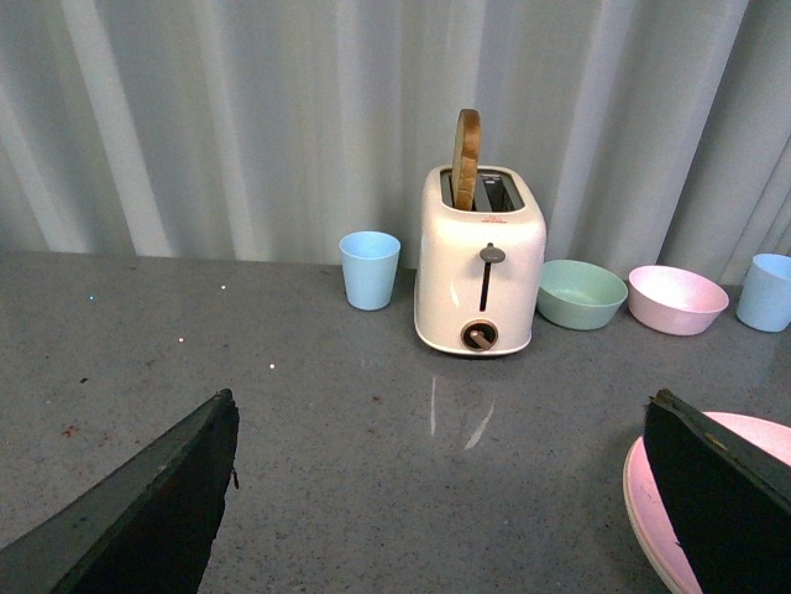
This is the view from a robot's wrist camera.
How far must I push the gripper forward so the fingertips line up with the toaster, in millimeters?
Approximately 354mm.
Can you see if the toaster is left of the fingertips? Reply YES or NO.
NO.
